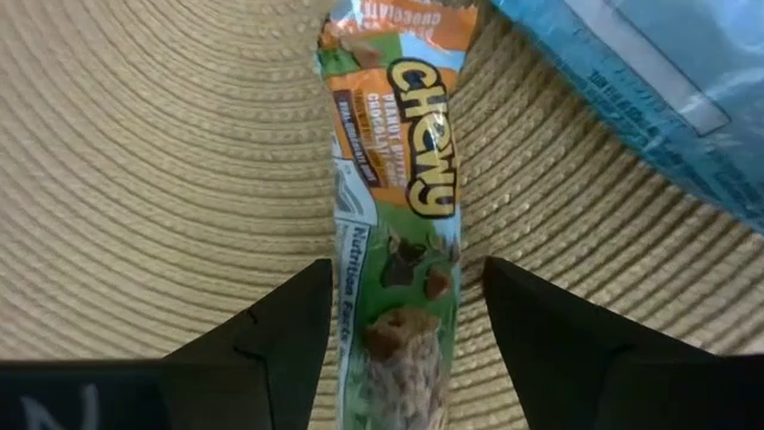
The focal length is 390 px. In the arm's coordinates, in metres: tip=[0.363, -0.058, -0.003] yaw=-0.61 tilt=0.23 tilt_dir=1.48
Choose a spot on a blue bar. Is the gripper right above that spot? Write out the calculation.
Blue bar: at (669, 83)
Where the gripper would land: (416, 277)
Offset right in the picture ≈ 0.048 m
Offset up in the picture ≈ 0.048 m
Picture right, in the arm's axes = (cos(yaw), sin(yaw)) = (cos(-0.61), sin(-0.61)) = (0.820, -0.573)
Picture up, in the arm's axes = (-sin(yaw), cos(yaw)) = (0.573, 0.820)
Move = offset right · picture right + offset up · picture up = 0.048 · (0.820, -0.573) + 0.048 · (0.573, 0.820) = (0.067, 0.012) m
New position = tip + move = (0.363, -0.058) + (0.067, 0.012) = (0.430, -0.046) m
Distance to move = √(0.067² + 0.012²) = 0.068 m
Lined up (within 0.02 m)? 0.068 ≥ 0.02, so no
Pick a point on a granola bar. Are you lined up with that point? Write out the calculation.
Granola bar: at (400, 227)
Where the gripper would land: (416, 277)
Offset right in the picture ≈ -0.003 m
Offset up in the picture ≈ 0.019 m
Picture right, in the arm's axes = (cos(yaw), sin(yaw)) = (cos(-0.61), sin(-0.61)) = (0.820, -0.573)
Picture up, in the arm's axes = (-sin(yaw), cos(yaw)) = (0.573, 0.820)
Move = offset right · picture right + offset up · picture up = -0.003 · (0.820, -0.573) + 0.019 · (0.573, 0.820) = (0.008, 0.017) m
New position = tip + move = (0.363, -0.058) + (0.008, 0.017) = (0.371, -0.041) m
Distance to move = √(0.008² + 0.017²) = 0.019 m
Lined up (within 0.02 m)? 0.019 < 0.02, so yes
